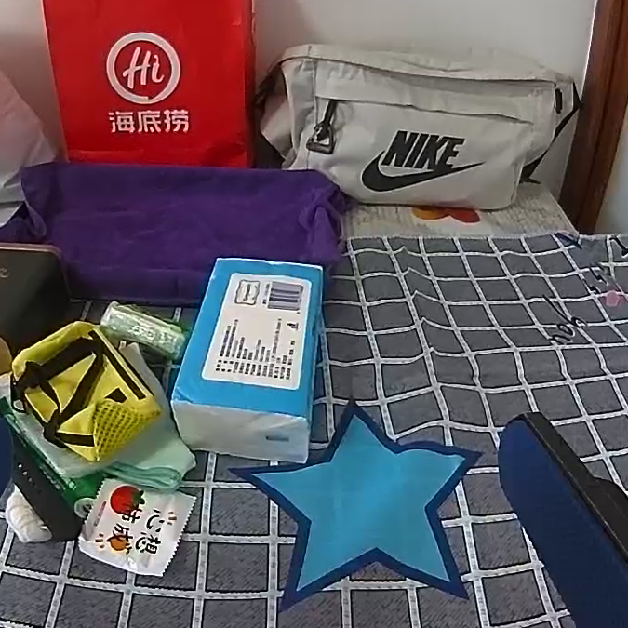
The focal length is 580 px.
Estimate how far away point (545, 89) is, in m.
0.62
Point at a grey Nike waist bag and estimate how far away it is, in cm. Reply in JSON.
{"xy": [392, 126], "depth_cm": 62.2}
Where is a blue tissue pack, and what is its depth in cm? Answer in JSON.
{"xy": [242, 390], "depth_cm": 36.3}
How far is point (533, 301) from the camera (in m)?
0.52
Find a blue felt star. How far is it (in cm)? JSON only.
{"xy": [366, 500], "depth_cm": 34.7}
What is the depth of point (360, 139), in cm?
63.3
